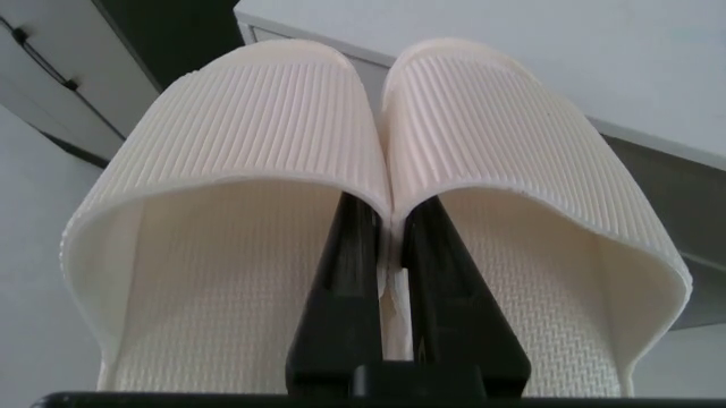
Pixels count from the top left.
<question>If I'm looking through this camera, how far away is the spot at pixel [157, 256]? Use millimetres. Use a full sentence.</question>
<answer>Seen from the camera, the spot at pixel [157, 256] lies at a depth of 167 mm.</answer>
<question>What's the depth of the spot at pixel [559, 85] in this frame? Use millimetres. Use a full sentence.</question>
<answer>The z-distance from the camera to the spot at pixel [559, 85] is 293 mm.</answer>
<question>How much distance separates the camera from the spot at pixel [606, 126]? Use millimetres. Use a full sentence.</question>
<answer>The distance between the lens and the spot at pixel [606, 126] is 274 mm.</answer>
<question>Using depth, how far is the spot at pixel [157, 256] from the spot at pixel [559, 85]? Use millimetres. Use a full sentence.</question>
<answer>The straight-line distance between the spot at pixel [157, 256] and the spot at pixel [559, 85] is 304 mm.</answer>
